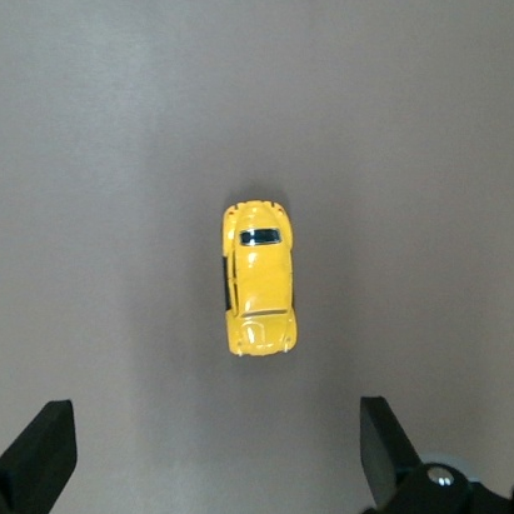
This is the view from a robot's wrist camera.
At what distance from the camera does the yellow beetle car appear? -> About 0.314m.
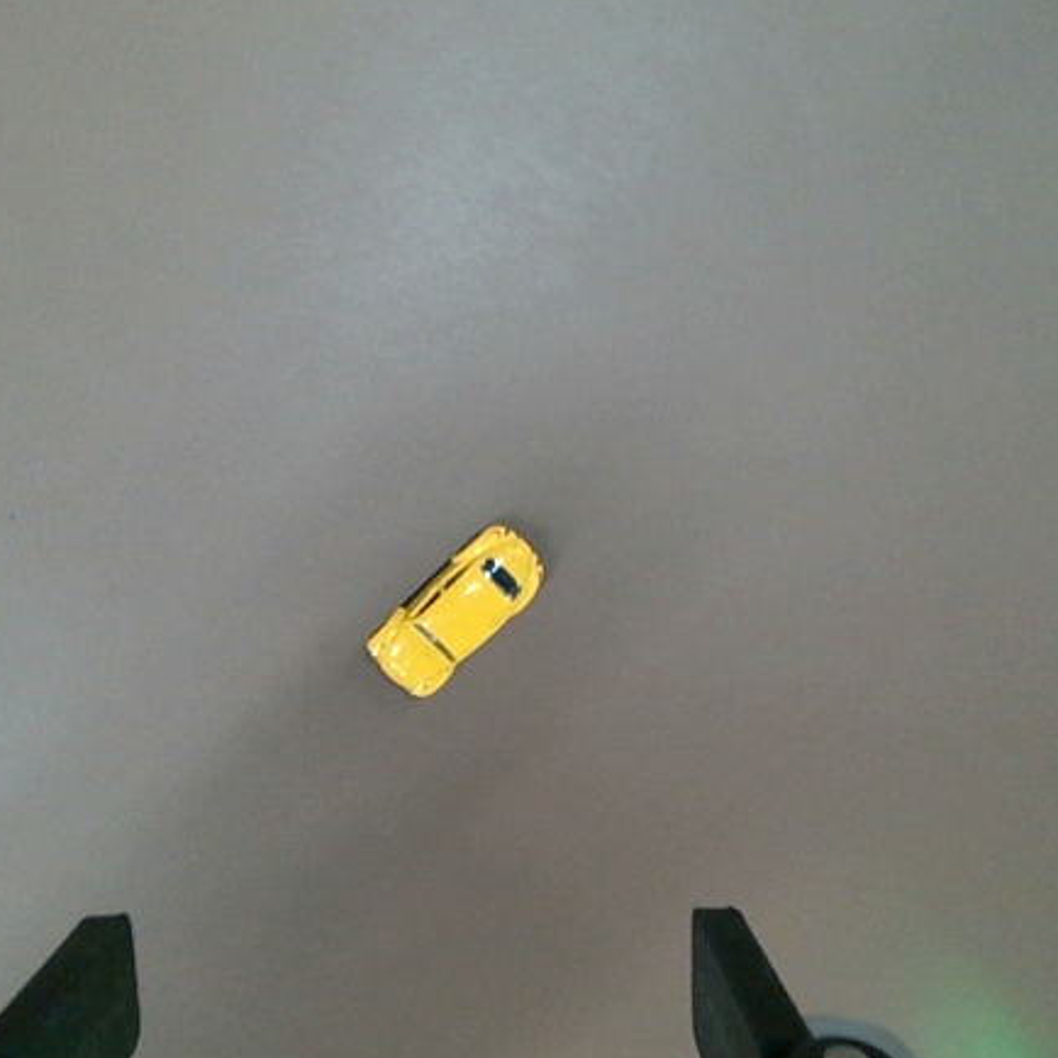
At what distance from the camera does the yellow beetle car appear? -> About 0.506m.
